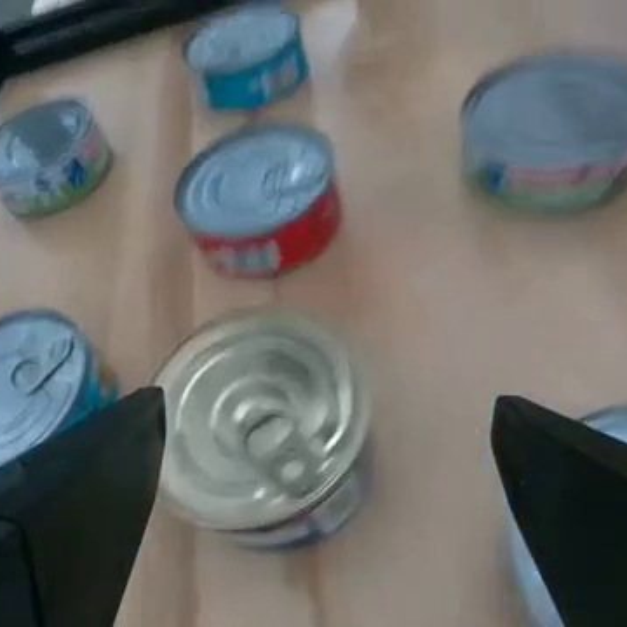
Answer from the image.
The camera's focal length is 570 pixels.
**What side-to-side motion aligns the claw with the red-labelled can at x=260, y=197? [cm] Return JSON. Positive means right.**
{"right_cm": -2.3}

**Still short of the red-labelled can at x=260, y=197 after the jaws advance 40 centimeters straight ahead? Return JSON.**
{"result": false}

